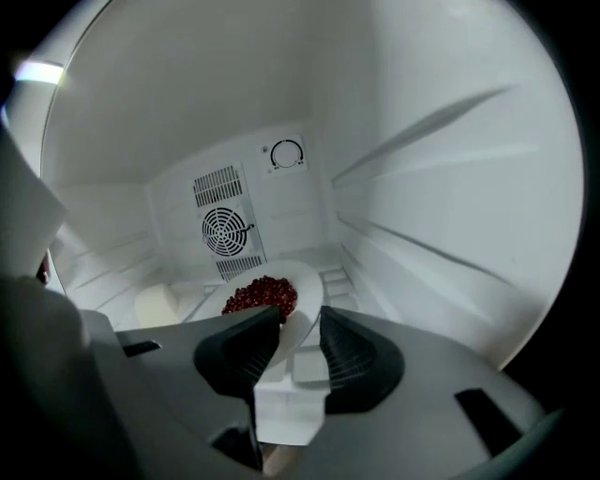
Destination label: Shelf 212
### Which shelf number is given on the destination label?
The destination label gives shelf number 212.

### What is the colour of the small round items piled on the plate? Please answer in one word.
Red

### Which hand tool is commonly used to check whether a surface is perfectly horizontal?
A spirit level

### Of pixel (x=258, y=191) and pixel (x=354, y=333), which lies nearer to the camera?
Looks like pixel (x=354, y=333).

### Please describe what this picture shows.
A gripper reaches into a pale, ridged compartment resembling a refrigerator, where a plate holds a pile of small round items.

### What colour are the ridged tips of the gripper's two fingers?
They are black.

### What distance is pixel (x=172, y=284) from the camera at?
24.3 cm from the camera.

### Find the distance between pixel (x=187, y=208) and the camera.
Maybe 21.0 cm.

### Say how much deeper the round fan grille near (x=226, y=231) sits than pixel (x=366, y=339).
My estimate is 15.3 cm.

